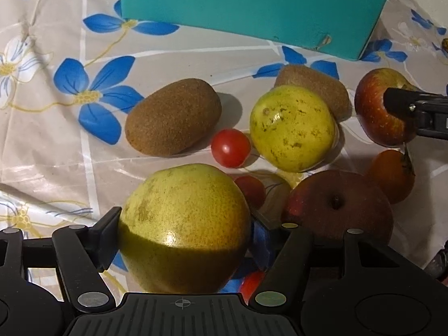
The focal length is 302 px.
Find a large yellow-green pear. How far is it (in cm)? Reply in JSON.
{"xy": [184, 228], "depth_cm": 10.8}
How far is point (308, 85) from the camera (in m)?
0.22
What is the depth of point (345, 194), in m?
0.15
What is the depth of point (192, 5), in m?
0.29
